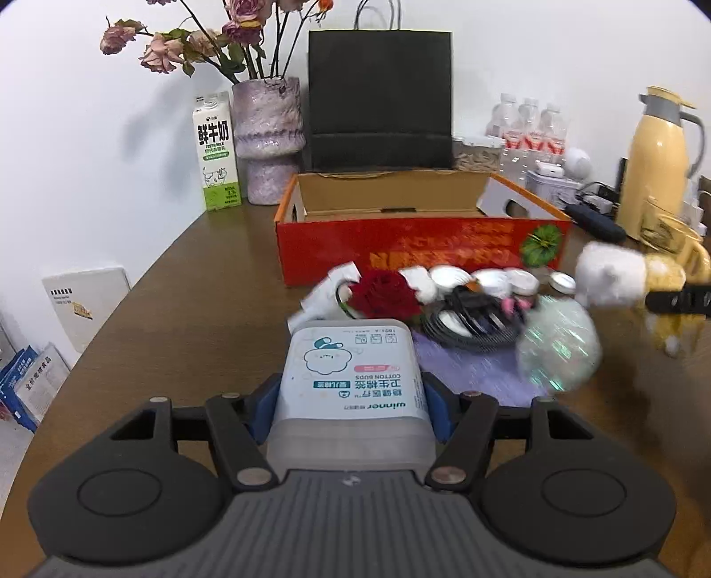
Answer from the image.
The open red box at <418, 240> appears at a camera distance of 32.1 cm.
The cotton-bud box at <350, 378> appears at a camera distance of 11.7 cm.
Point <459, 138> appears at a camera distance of 53.4 cm.
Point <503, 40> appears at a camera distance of 49.6 cm.
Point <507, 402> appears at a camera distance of 19.7 cm.
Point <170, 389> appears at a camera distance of 22.3 cm.
